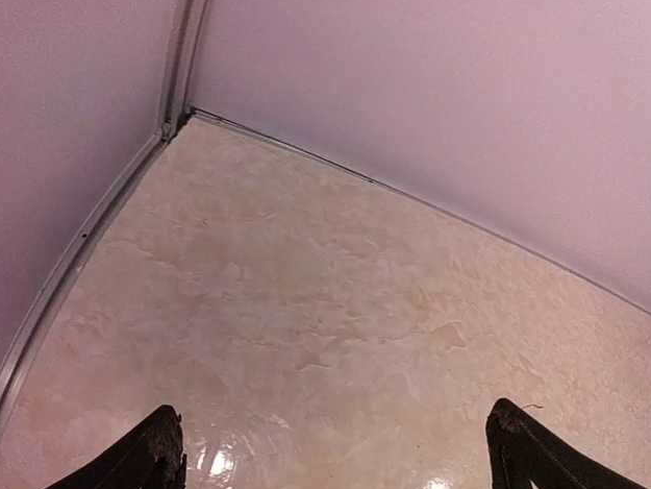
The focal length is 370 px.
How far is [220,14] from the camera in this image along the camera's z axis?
35.3 centimetres

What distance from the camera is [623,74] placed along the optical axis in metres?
0.32

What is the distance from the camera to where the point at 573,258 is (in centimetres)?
55.1

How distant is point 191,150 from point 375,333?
26.7cm

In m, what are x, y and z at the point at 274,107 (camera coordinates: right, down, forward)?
(-0.064, -0.171, 0.437)

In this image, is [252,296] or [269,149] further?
[269,149]

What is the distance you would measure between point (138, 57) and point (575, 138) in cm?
53.2

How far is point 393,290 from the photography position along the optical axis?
35.3 cm

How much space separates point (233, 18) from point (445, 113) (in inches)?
10.79

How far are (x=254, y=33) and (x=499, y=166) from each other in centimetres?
35.4

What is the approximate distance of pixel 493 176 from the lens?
46.6 centimetres

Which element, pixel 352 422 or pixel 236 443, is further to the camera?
pixel 352 422

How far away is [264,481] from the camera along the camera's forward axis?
0.668 feet

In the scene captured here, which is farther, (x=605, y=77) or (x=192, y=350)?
(x=605, y=77)

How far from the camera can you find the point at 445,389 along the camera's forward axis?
0.984ft

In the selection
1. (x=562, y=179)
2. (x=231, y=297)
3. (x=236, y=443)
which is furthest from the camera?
(x=562, y=179)

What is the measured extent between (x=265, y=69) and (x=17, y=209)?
31.0 centimetres

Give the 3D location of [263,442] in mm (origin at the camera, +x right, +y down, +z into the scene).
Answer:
(-42, 133, 221)

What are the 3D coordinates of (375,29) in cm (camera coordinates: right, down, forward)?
(5.4, -23.4, 35.2)

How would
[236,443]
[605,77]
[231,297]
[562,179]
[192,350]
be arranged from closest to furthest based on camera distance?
[236,443] → [192,350] → [231,297] → [605,77] → [562,179]

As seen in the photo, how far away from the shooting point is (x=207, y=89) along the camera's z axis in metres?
0.42

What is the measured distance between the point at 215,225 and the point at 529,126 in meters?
0.39

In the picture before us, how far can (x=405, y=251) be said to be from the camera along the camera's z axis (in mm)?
396
